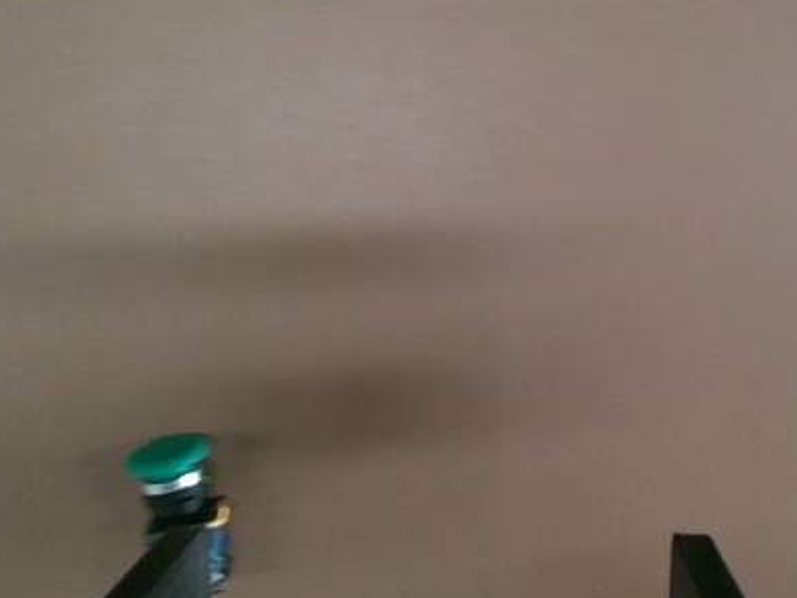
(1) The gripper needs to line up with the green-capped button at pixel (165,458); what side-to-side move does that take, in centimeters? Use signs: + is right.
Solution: -15.3
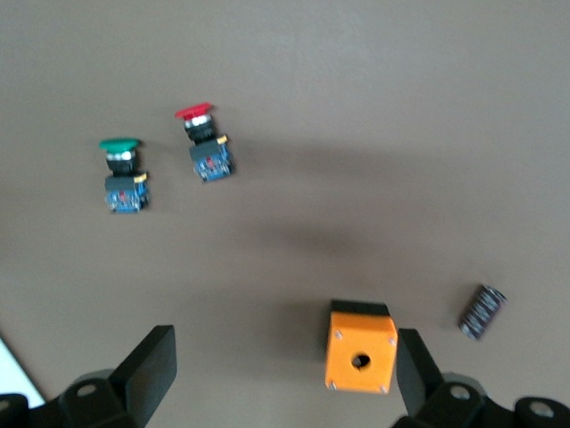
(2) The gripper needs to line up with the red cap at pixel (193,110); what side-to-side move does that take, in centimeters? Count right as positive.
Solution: -10.8
